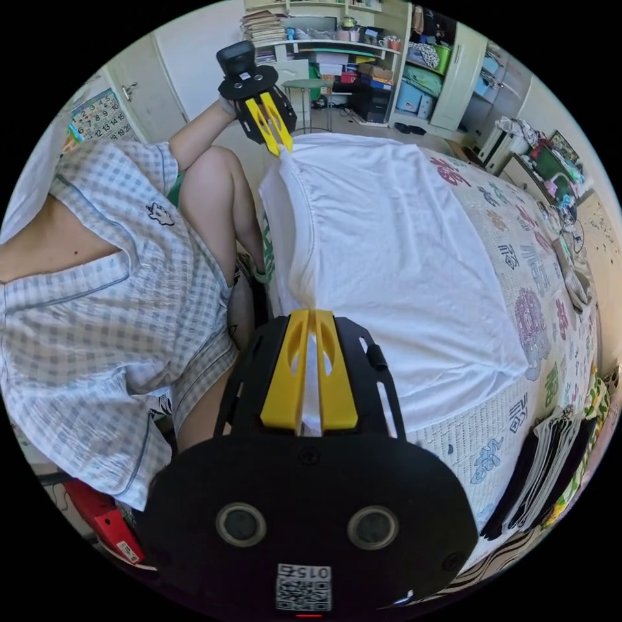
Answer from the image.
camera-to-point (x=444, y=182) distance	265 millimeters
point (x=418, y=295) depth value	205 millimeters
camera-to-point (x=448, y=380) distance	187 millimeters
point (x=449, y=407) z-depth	178 millimeters
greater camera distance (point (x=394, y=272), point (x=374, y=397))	point (x=394, y=272)
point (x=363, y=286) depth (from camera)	207 millimeters
